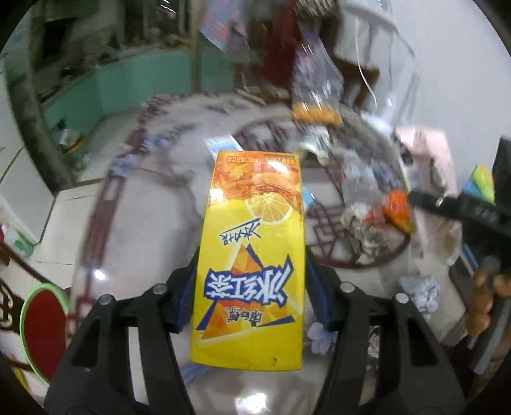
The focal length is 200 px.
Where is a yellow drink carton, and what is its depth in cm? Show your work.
Position in the image: (252, 254)
Opposite edges: (198, 257), (305, 263)
Apparent span = √((305 − 198)² + (263 − 257)²) = 107 px
Physical span ≈ 5.4 cm
Depth = focal length × physical span ÷ apparent span = 200 × 5.4 ÷ 107 = 10.1 cm
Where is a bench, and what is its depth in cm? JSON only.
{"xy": [144, 223], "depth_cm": 23.7}
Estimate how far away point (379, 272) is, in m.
0.224
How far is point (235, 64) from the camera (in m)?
0.909
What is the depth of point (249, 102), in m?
0.540
